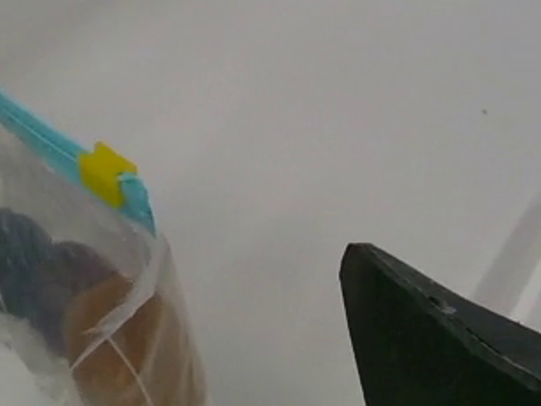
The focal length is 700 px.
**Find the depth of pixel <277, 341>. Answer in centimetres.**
Its depth is about 47 centimetres.

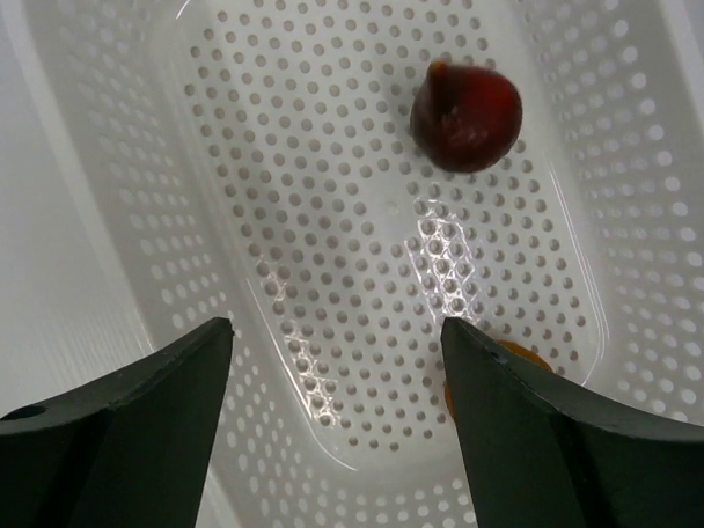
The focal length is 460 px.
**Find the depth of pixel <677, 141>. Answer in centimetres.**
Its depth is about 18 centimetres.

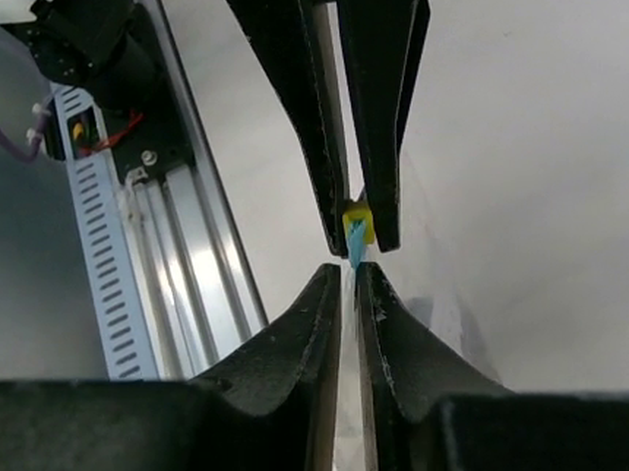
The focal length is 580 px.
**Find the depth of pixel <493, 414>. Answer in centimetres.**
Its depth is about 4 centimetres.

